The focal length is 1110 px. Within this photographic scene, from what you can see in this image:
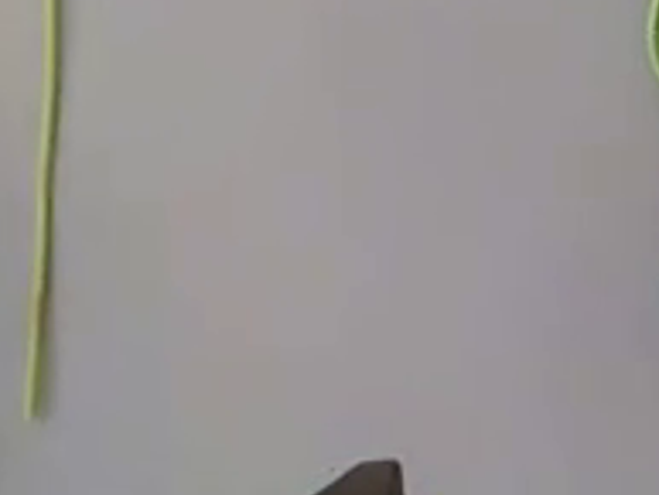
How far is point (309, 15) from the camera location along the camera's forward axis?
379 millimetres

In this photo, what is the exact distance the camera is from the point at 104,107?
0.44 m

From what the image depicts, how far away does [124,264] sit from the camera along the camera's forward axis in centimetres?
41.1

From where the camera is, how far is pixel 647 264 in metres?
0.28

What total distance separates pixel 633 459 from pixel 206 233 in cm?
17.5

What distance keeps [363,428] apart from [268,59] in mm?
134

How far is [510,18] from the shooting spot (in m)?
0.33

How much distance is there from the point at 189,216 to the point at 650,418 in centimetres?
18.6

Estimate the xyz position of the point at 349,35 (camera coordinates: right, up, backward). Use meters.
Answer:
(0.008, 0.068, -0.365)

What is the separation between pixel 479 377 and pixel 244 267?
10.1 centimetres

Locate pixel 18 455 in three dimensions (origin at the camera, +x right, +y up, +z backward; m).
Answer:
(-0.112, -0.078, -0.427)

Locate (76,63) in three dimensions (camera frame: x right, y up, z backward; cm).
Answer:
(-9.4, 7.0, -45.3)

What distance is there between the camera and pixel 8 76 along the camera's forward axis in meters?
0.48

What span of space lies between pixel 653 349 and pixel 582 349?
2.1 cm

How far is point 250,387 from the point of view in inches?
14.18

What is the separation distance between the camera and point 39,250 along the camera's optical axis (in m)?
0.44

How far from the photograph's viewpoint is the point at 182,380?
381 mm

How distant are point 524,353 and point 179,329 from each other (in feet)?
0.44
